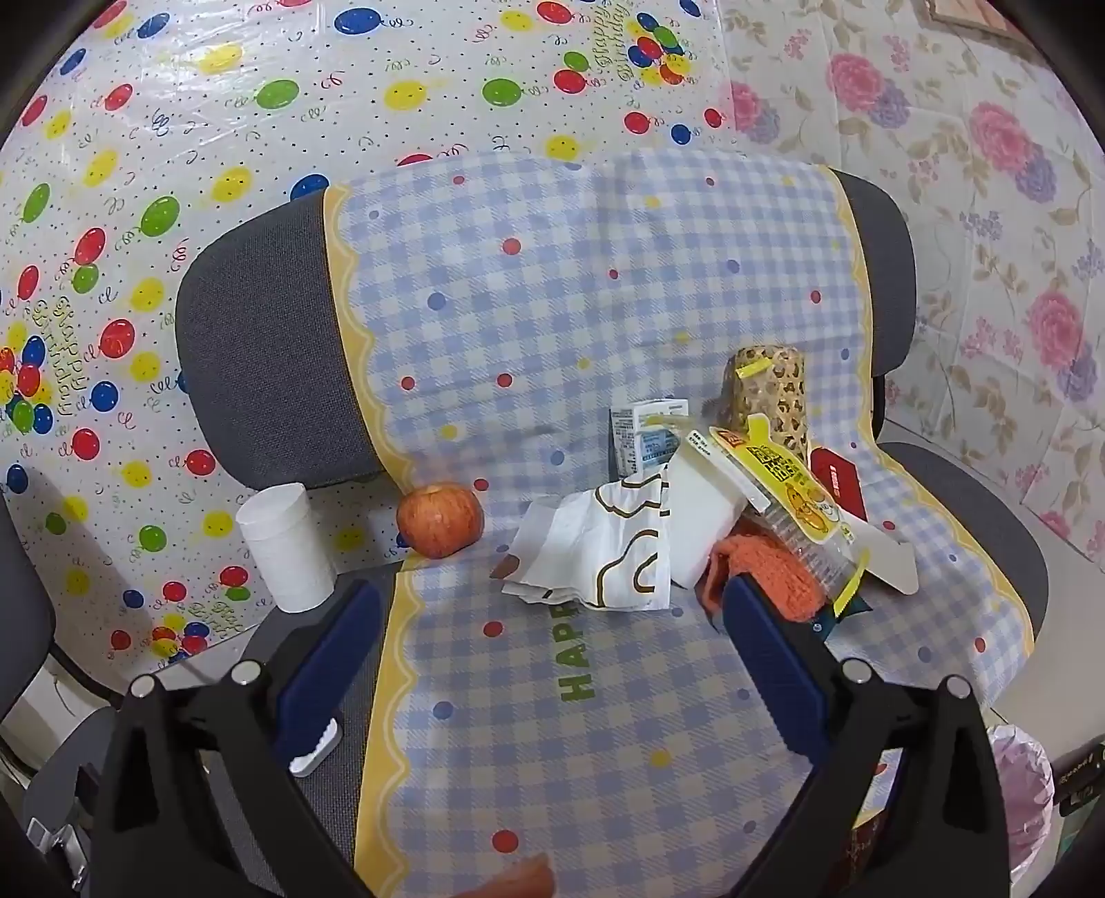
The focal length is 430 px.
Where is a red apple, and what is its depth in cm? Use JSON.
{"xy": [439, 519], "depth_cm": 37.6}
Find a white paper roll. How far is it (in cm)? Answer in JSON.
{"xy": [277, 528], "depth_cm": 30.8}
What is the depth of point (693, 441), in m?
0.307
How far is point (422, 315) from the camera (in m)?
0.332
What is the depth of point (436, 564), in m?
0.385
